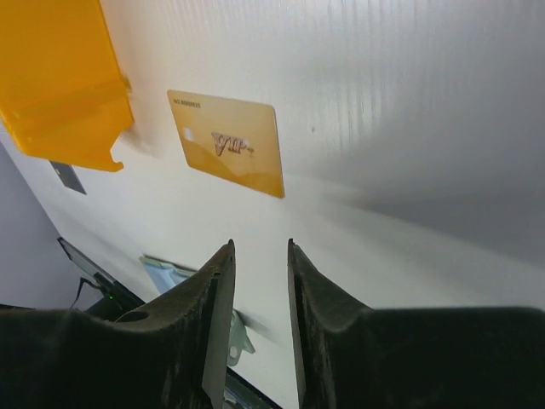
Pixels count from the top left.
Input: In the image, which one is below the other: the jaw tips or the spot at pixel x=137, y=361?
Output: In the image, the spot at pixel x=137, y=361 is below the jaw tips.
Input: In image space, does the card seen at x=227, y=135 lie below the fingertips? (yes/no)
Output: No.
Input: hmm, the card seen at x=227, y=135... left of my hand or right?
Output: To reach the card seen at x=227, y=135, the hand has to go left.
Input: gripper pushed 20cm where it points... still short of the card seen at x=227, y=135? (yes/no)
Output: no
